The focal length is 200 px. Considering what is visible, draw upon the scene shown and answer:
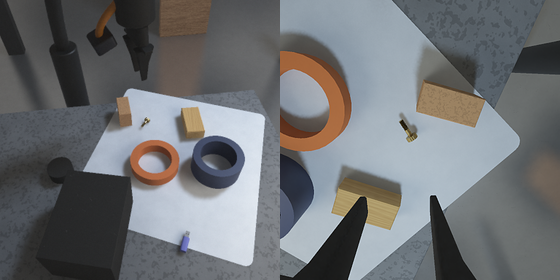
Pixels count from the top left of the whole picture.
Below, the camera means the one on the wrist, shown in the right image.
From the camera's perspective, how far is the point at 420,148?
0.259 meters

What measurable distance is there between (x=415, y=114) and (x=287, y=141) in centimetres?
15.2

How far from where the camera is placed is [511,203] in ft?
3.623

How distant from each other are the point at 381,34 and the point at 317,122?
0.130 metres

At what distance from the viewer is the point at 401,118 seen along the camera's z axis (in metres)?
0.245

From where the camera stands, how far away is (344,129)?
24.6cm

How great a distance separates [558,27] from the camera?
811 millimetres

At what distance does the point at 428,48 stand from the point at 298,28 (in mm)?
141

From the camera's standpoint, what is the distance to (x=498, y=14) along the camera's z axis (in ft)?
0.686

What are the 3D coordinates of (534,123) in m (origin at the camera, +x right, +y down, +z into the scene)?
(0.548, -0.080, 0.948)

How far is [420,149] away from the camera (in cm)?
26.0

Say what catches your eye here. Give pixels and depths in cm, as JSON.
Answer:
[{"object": "block", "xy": [377, 202], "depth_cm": 25.6}, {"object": "box", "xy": [449, 103], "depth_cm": 19.5}, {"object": "bolt", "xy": [408, 132], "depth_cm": 24.1}]

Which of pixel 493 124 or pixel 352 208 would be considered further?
pixel 493 124

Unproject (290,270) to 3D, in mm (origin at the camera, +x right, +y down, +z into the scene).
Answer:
(-219, 221, 335)

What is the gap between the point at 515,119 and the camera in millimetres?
941

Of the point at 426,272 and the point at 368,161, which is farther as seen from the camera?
the point at 426,272

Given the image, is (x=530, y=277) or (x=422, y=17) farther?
(x=530, y=277)

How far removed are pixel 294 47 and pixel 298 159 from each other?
0.451 feet
